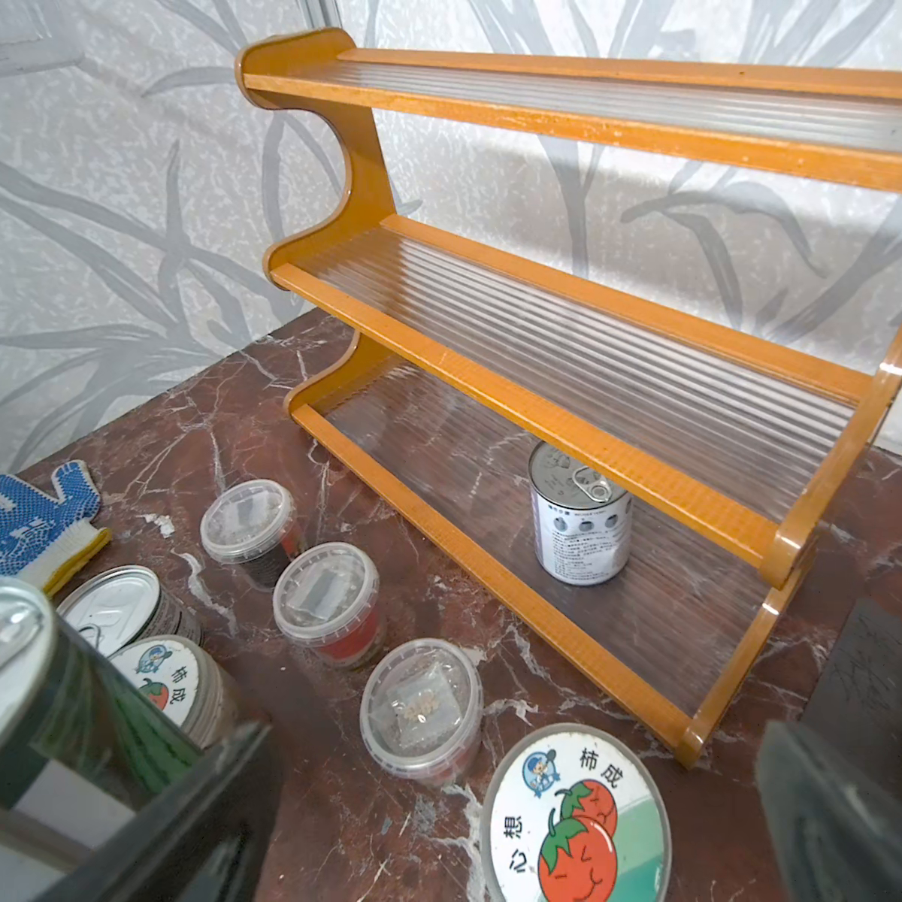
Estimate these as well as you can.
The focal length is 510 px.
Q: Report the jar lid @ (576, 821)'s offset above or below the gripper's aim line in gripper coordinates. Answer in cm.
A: 15.0 down
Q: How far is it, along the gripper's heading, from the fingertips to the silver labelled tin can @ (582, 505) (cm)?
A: 21.9
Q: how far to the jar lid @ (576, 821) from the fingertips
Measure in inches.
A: 6.6
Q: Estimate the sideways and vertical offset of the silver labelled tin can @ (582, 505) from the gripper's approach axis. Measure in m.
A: 0.039 right / 0.087 down
